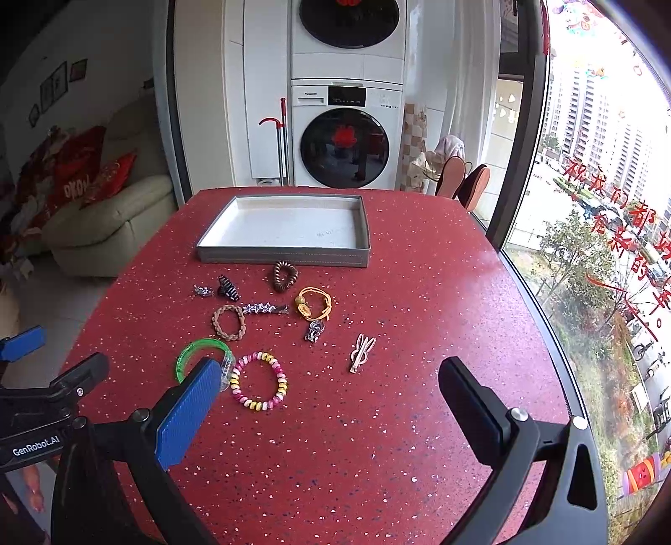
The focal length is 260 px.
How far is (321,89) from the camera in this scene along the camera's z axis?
40.85 inches

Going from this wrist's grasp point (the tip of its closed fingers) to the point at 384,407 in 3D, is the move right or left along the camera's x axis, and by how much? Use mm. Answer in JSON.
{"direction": "right", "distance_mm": 57}

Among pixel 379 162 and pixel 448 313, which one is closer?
pixel 448 313

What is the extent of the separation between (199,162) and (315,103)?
2.172ft

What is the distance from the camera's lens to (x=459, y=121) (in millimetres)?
993

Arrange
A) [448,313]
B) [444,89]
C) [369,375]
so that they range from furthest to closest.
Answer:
[444,89], [448,313], [369,375]

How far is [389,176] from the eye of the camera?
4.600 feet

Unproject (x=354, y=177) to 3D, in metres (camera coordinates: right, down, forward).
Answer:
(0.151, -0.628, 1.382)

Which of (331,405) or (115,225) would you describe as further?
(115,225)

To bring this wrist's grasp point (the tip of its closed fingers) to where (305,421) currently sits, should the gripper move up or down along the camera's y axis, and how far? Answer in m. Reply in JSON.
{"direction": "down", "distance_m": 0.098}

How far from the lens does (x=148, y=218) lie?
1.018 meters

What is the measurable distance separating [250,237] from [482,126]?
3.885 ft

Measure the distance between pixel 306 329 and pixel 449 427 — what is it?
0.677 feet

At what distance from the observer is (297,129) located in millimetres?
1199

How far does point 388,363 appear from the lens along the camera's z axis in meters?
0.283

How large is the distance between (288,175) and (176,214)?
952mm

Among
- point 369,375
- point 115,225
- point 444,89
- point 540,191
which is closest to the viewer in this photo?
point 369,375

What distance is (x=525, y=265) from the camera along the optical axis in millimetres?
1463

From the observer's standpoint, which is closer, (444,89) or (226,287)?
(226,287)

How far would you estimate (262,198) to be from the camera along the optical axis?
1.769 ft

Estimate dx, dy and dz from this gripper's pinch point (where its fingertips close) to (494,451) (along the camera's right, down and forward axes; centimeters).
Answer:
(5.0, 1.4, -7.4)

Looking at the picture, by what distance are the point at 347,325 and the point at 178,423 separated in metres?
0.268

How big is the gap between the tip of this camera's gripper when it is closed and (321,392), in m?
0.149

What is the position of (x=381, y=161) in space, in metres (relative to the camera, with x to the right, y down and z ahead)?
(0.296, -0.703, 1.310)

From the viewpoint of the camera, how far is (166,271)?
398 millimetres

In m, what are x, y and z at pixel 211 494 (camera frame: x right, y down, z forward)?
(-0.110, 0.196, 0.165)

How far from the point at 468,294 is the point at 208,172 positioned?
1.245 m
